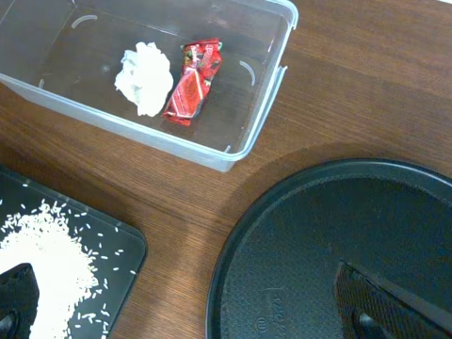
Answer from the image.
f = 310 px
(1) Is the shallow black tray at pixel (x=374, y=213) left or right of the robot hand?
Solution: right
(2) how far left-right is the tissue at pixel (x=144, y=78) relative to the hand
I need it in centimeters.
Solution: 5.2 to the left
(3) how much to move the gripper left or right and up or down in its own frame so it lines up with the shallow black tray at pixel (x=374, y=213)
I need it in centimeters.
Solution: 21.6 to the right / 12.7 down
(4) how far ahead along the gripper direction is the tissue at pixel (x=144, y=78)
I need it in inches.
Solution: 12.1
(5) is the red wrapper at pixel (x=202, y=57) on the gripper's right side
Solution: yes
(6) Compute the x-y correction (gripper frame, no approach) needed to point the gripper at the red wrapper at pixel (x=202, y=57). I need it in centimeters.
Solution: 1.9 to the right / 3.0 up
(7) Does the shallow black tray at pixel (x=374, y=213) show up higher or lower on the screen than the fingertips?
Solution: higher
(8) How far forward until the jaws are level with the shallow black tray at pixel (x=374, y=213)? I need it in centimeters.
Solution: 22.4
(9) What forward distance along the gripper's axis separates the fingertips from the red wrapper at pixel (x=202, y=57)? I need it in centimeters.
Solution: 33.7
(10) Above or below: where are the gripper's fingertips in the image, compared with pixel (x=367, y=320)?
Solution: above
